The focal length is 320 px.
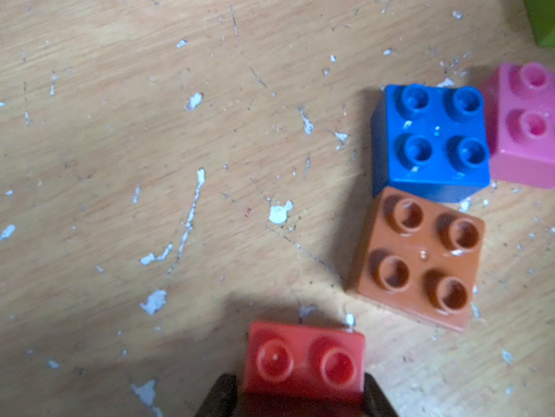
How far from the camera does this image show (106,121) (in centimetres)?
11.8

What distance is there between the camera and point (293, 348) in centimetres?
8.5

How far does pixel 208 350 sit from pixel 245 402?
2.6 centimetres

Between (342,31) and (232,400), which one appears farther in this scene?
(342,31)

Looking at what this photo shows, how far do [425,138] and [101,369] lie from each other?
0.389 ft

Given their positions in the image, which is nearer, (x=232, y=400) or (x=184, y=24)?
(x=232, y=400)

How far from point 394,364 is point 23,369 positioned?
4.53 inches

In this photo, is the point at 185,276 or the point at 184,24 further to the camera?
the point at 184,24

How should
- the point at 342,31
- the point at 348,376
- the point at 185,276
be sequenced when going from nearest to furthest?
1. the point at 348,376
2. the point at 185,276
3. the point at 342,31

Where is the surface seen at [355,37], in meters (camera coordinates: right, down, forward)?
(0.032, -0.064, 0.126)

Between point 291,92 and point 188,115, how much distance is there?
40mm

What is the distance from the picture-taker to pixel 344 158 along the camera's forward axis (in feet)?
0.376

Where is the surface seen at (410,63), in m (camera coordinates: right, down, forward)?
(0.053, -0.054, 0.123)

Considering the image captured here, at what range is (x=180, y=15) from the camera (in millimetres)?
129

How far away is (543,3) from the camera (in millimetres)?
120

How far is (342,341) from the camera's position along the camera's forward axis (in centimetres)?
8.5

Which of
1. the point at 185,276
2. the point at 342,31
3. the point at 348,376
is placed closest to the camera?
the point at 348,376

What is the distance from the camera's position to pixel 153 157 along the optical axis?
0.378 feet

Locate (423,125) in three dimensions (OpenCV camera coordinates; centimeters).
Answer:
(4.6, -2.4, 9.7)

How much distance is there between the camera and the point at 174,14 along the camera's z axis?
0.129 meters

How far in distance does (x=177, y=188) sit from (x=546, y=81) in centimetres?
12.4

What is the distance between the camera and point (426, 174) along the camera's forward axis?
93 mm
